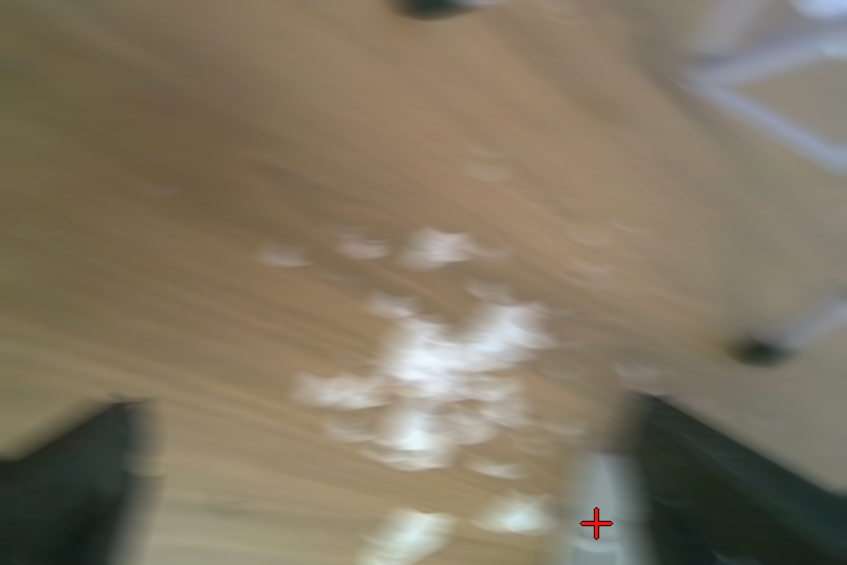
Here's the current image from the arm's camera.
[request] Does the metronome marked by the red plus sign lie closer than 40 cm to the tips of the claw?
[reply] yep
